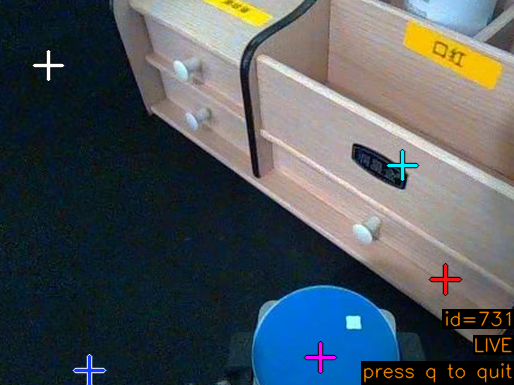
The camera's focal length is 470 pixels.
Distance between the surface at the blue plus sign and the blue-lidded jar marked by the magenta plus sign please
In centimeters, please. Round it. 13 cm.
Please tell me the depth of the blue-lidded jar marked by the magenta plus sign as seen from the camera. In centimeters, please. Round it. 15 cm.
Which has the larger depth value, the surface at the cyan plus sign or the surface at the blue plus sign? The surface at the blue plus sign.
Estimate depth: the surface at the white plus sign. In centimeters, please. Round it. 40 cm.
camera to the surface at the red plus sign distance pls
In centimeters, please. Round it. 23 cm.
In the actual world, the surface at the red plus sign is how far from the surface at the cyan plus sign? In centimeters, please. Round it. 7 cm.
